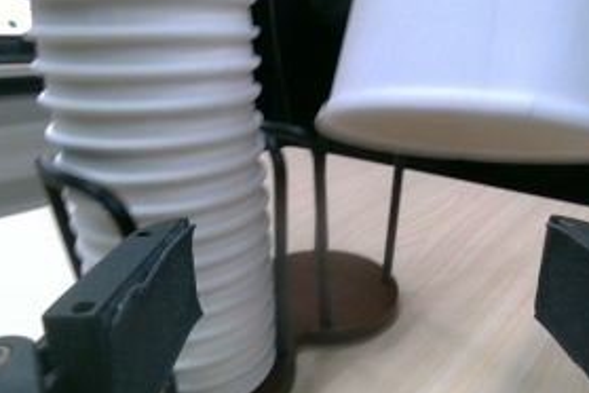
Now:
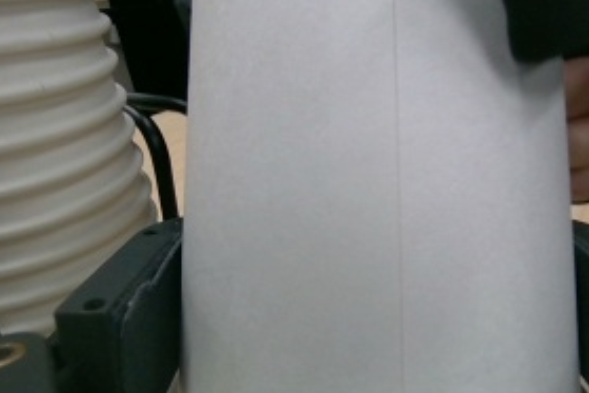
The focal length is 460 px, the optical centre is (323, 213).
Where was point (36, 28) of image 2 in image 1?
[220, 61]
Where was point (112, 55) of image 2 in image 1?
[258, 87]
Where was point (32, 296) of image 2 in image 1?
hidden
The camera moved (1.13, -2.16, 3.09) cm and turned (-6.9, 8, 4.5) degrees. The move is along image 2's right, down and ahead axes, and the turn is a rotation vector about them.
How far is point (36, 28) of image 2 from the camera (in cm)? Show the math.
In image 1: (220, 61)
Lens distortion: small
With the camera's turn undone = (220, 61) rotated by (6.9, -8, -4.5) degrees = (128, 0)
Parallax in x = 128 - 36 = 92 px
Pixels from centre = 128 - 323 = -195 px
Depth = (focal length · move right - pixels from centre · move ahead) / parallax = (460 · 1.13 - (-195) · 3.09) / 92 = (519.8 - (-602.55)) / 92 = 1122.35 / 92 = 12.2 cm
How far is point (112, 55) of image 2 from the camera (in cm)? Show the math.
In image 1: (258, 87)
Lens distortion: small
With the camera's turn undone = (258, 87) rotated by (6.9, -8, -4.5) degrees = (174, 28)
Parallax in x = 174 - 112 = 62 px
Pixels from centre = 174 - 323 = -149 px
Depth = (focal length · move right - pixels from centre · move ahead) / parallax = (460 · 1.13 - (-149) · 3.09) / 62 = (519.8 - (-460.41)) / 62 = 980.21 / 62 = 15.8 cm
